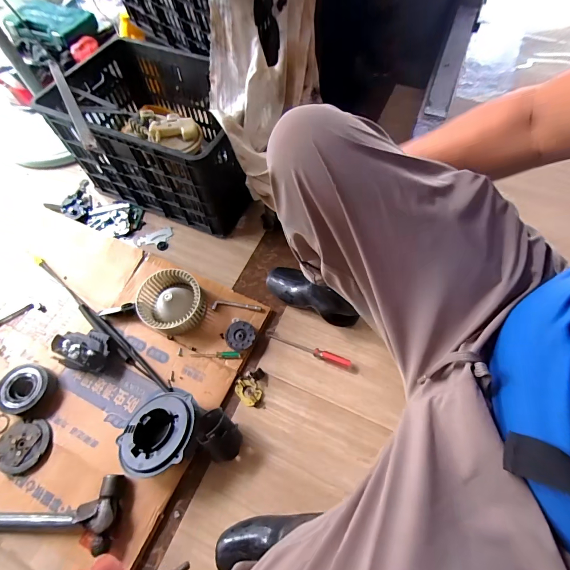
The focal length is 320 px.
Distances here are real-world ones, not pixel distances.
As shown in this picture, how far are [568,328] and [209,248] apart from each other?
0.77 metres

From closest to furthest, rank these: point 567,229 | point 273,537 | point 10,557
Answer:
point 273,537
point 10,557
point 567,229

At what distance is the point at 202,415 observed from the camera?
67.1cm

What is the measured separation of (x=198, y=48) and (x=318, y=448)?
1.12m

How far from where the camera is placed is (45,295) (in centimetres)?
82.9

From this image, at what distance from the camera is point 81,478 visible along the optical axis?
636mm

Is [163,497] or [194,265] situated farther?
[194,265]

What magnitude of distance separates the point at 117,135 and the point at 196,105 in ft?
1.22

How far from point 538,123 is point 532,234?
0.12 metres

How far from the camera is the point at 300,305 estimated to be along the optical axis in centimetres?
76.0

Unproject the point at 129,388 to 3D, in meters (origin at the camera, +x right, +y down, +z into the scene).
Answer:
(-0.348, 0.232, 0.719)

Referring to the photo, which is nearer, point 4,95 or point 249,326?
point 249,326

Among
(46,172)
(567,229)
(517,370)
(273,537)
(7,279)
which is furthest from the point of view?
(46,172)

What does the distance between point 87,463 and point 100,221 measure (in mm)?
623

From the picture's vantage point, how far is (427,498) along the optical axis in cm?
27.6

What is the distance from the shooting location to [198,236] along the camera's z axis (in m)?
0.91

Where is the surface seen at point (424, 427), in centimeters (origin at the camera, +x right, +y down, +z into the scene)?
(14.0, 14.3, 32.3)

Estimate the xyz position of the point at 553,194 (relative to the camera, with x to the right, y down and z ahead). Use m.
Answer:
(0.775, -0.262, 0.929)

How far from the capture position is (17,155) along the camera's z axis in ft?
3.84

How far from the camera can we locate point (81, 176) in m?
1.02

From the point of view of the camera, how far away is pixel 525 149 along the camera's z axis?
1.250 feet

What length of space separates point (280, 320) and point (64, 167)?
880 millimetres

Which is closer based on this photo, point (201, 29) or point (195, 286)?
point (195, 286)
